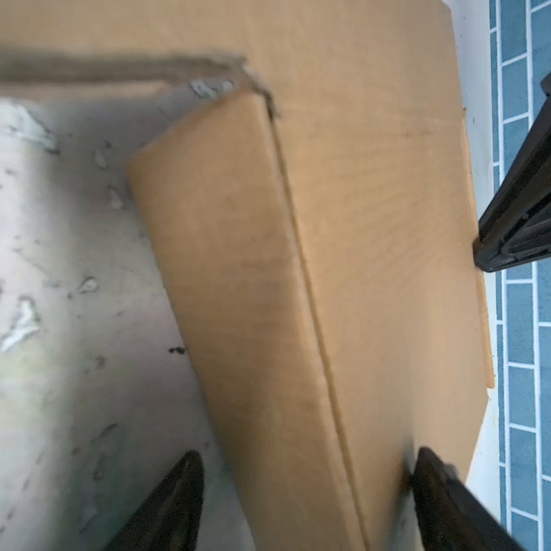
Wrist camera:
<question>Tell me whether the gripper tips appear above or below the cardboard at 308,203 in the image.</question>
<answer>Below.</answer>
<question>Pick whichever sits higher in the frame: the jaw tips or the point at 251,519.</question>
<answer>The jaw tips.</answer>
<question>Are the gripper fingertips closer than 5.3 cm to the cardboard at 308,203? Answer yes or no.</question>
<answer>No.</answer>
